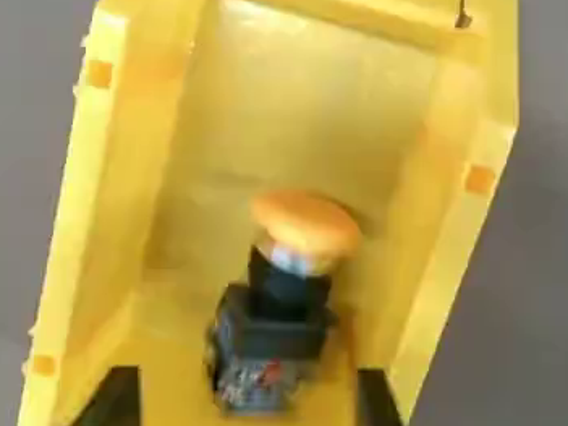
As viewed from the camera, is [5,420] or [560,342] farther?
[5,420]

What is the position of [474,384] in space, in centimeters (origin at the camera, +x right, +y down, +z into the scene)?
(7.9, 7.1, 26.1)

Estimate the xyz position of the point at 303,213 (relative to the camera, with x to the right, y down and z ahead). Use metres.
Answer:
(0.007, 0.000, 0.224)

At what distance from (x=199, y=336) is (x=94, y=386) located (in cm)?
4.6

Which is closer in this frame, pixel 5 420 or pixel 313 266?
pixel 313 266

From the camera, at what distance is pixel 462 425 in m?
0.266

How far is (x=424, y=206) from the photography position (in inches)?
7.88

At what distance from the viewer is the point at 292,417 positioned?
237mm

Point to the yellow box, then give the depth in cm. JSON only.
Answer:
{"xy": [144, 86], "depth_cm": 18.9}

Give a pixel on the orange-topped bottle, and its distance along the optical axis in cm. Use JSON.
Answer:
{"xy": [284, 289], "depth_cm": 22.4}

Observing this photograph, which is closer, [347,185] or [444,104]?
[444,104]

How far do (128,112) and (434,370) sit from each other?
0.163 m

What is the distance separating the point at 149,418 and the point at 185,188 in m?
0.085

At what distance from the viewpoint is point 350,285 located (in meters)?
0.246

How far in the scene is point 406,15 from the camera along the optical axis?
0.608ft

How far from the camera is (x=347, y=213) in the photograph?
236 mm

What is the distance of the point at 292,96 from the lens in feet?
0.755

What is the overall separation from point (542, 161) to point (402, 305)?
0.088 meters

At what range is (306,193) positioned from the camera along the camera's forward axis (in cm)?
23.8
